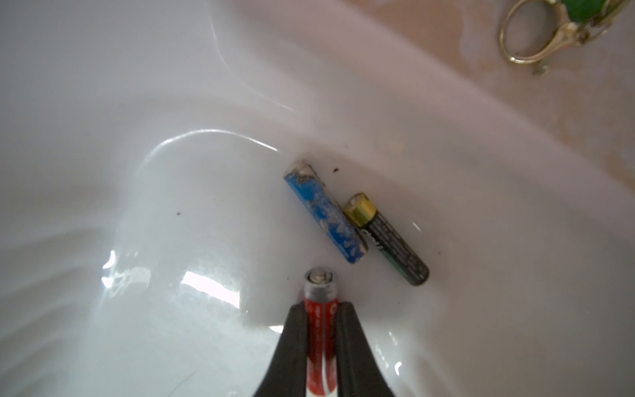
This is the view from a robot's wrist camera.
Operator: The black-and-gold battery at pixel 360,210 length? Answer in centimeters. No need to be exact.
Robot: 5 cm.
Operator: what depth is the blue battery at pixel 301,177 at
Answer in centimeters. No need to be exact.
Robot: 8 cm.
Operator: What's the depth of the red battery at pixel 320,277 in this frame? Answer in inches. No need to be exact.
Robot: 4 in.
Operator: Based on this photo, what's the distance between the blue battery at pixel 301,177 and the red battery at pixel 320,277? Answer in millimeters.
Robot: 41 mm.
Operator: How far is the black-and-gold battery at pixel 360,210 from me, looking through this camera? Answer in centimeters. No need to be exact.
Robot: 8 cm.
